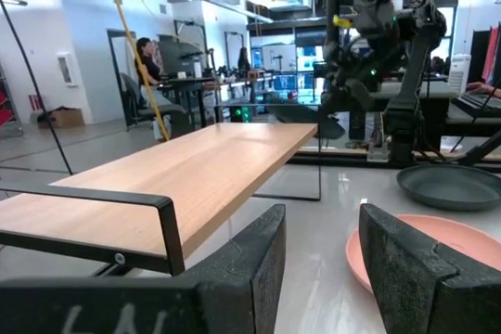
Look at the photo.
the salmon pink plate at pixel 471,241 vertical alignment error from the gripper axis, hand camera = 161 mm down
side offset from the gripper to the salmon pink plate at pixel 471,241 = 214 mm to the right
estimated depth of the salmon pink plate at pixel 471,241 = 381 mm
